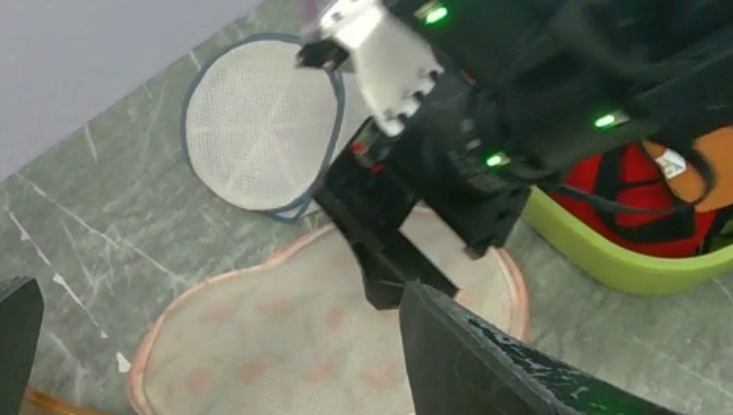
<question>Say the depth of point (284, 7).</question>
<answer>Roughly 81.0 centimeters.</answer>
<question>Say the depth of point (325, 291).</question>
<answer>Roughly 56.2 centimeters.</answer>
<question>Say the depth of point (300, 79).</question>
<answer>Roughly 60.8 centimeters.</answer>
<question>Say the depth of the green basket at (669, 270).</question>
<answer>Roughly 46.8 centimeters.</answer>
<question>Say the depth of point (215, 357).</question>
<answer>Roughly 53.3 centimeters.</answer>
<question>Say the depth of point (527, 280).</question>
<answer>Roughly 55.7 centimeters.</answer>
